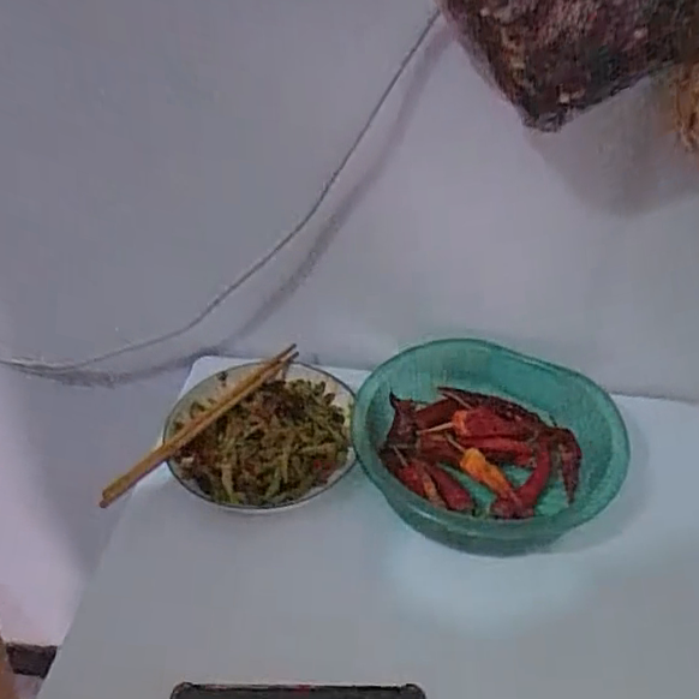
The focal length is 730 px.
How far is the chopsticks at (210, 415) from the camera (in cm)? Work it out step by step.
Edge pixels: (99, 503), (296, 346)
True size ≈ 22.5 cm
Apparent size = sqrt((296 - 99)^2 + (503 - 346)^2) = 252 px
Depth = focal length * true size / apparent size = 730 * 22.5 / 252 = 65.2 cm
